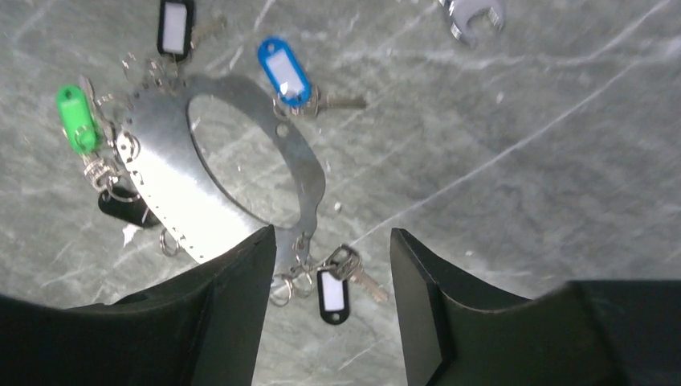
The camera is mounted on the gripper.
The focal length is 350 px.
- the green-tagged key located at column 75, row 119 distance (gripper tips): 8.9 in
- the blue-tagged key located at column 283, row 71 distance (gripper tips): 5.3 in
